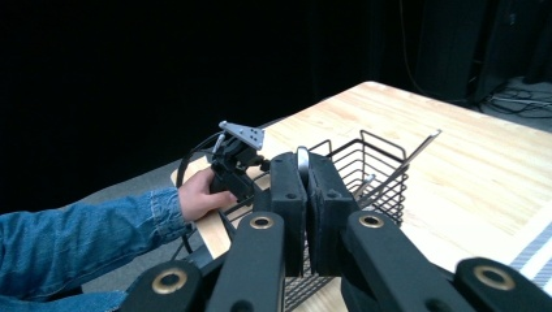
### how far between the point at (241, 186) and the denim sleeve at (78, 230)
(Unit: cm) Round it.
23 centimetres

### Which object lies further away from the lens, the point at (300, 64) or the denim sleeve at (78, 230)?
the point at (300, 64)

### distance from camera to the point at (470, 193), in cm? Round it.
42 centimetres

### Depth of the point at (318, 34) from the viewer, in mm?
1548 millimetres

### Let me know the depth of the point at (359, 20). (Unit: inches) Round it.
64 inches

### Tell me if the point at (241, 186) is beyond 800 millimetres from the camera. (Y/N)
N

